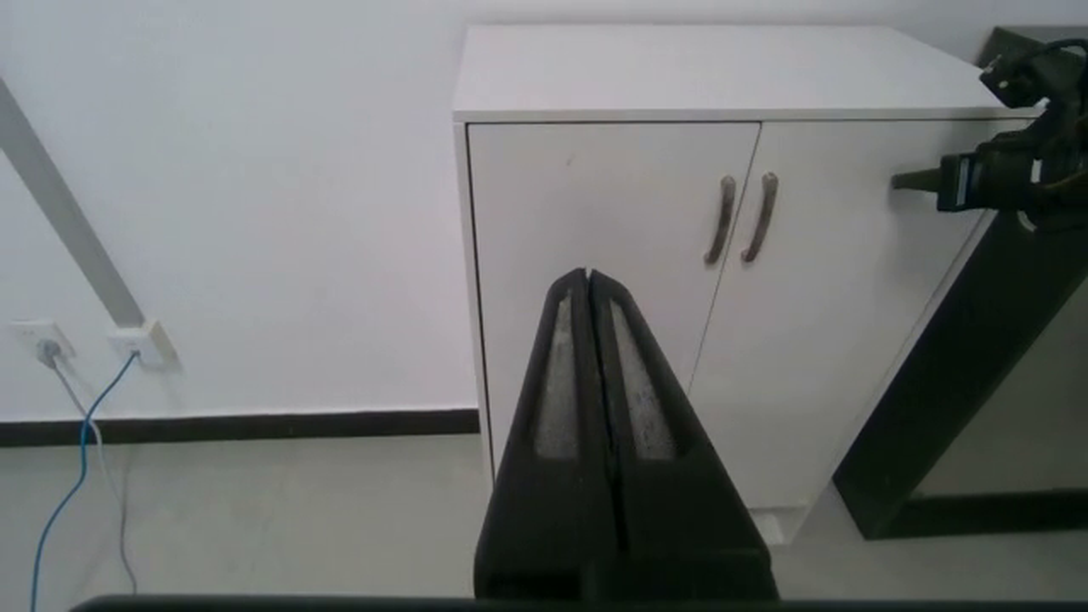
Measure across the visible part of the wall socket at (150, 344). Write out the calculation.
True span: about 8.2 cm
Edges: (120, 353), (169, 340)
Apparent span = sqrt((169 - 120)^2 + (353 - 340)^2) = 51 px
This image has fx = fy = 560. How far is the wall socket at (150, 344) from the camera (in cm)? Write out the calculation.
Depth = focal length * true span / apparent span = 560 * 8.2 / 51 = 90.0 cm
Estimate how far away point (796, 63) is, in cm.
55.9
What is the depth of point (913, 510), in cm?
101.7
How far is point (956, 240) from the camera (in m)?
0.57
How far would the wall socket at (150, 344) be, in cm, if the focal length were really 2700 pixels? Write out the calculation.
Depth = focal length * true span / apparent span = 2700 * 8.2 / 51 = 434.1 cm
